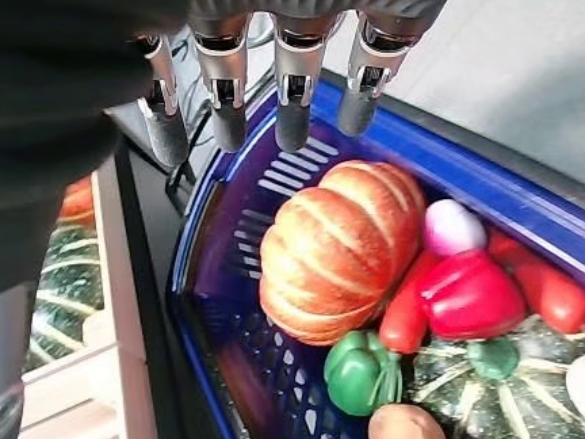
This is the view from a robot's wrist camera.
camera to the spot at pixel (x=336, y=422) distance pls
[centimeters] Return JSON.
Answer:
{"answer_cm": 45.2}
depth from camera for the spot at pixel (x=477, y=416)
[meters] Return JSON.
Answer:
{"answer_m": 0.428}
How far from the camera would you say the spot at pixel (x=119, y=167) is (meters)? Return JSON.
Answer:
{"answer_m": 0.647}
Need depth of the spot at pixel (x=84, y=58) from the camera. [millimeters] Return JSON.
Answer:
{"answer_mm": 54}
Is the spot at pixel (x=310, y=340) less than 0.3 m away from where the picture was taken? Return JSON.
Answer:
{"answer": false}
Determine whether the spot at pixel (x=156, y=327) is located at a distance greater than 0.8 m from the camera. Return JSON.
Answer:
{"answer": false}
